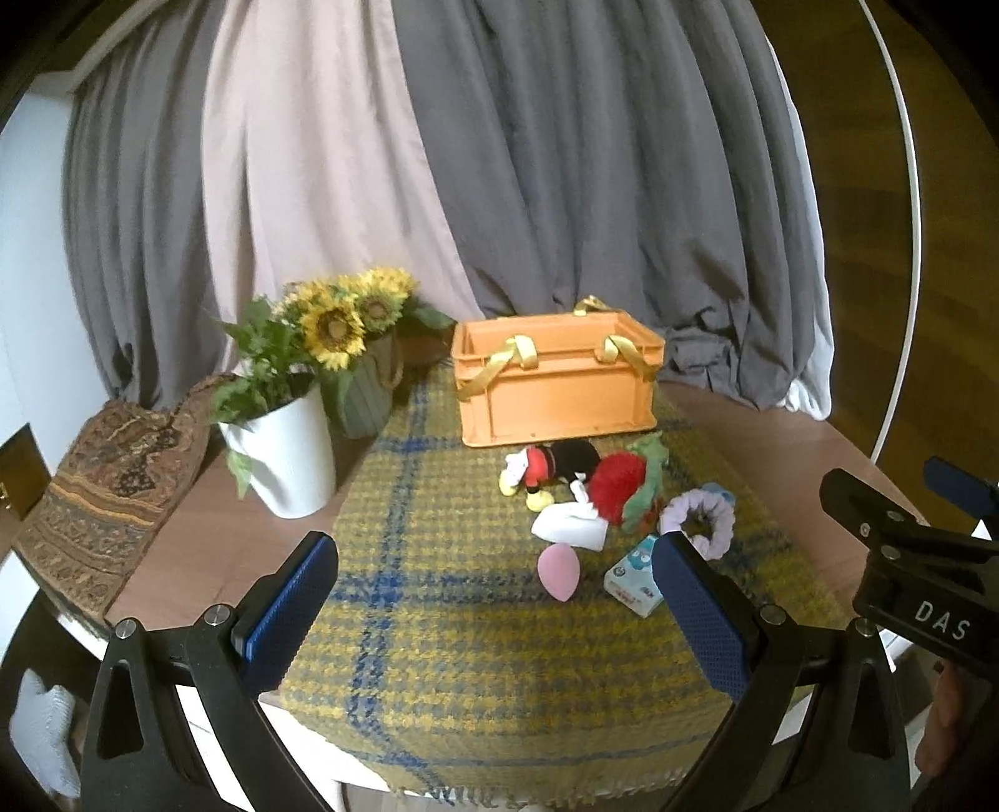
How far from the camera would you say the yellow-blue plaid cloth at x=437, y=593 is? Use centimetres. 33.2 centimetres
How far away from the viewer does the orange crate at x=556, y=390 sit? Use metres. 0.516 metres
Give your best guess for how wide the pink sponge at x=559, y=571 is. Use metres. 0.038 metres
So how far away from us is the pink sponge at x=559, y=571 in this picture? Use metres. 0.314 metres
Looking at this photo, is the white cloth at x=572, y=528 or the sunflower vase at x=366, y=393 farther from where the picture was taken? the sunflower vase
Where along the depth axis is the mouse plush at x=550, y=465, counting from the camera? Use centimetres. 40.7 centimetres
